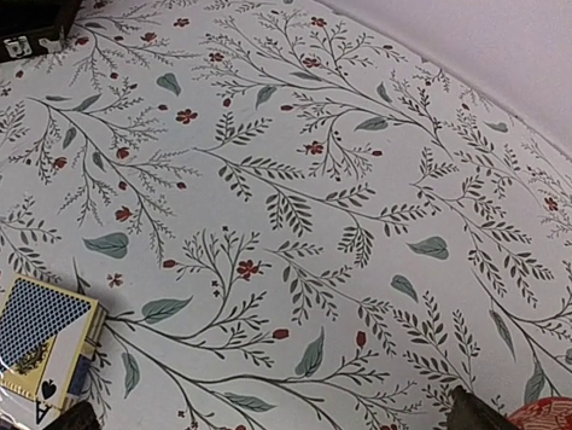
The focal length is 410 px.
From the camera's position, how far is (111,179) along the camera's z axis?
288 mm

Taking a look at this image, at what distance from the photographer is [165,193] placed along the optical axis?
0.285m

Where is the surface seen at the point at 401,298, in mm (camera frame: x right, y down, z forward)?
(77, 55, 263)

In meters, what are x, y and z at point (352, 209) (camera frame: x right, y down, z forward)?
(0.048, -0.004, 0.294)

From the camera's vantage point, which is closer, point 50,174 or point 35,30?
point 50,174

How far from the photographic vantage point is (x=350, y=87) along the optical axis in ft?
1.184

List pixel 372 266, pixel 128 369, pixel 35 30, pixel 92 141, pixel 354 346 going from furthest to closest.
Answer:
pixel 35 30 > pixel 92 141 > pixel 372 266 > pixel 354 346 > pixel 128 369

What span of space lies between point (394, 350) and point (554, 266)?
0.164m

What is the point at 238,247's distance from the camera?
27.1 centimetres

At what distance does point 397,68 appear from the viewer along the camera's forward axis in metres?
0.385

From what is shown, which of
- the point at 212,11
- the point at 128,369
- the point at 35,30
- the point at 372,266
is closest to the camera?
the point at 128,369

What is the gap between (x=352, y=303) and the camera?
258mm

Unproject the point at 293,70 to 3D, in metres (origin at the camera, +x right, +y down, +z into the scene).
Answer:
(0.008, -0.133, 0.365)

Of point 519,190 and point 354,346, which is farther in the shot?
point 519,190

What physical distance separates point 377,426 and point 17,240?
27.3 centimetres

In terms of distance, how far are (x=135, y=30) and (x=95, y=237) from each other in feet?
0.790

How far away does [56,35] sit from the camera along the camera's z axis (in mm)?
340

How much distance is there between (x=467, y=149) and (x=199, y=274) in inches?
9.84

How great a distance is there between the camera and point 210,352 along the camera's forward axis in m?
0.234

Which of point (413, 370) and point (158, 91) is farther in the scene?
point (158, 91)

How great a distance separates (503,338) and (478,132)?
193mm

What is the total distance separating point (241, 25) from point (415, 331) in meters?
0.333

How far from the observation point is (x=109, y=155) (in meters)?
0.298
